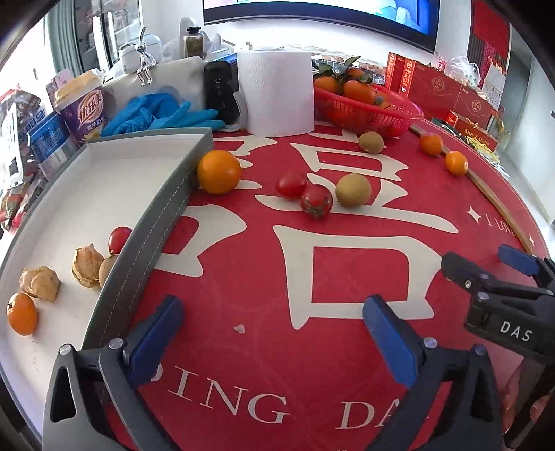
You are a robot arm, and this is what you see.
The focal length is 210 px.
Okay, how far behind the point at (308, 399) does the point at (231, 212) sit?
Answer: Taking the point at (308, 399) as the reference, the point at (231, 212) is farther away by 7.1 cm.
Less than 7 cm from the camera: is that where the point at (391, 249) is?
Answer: no
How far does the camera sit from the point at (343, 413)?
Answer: In this image, the depth of the point at (343, 413) is roughly 7.6 cm.
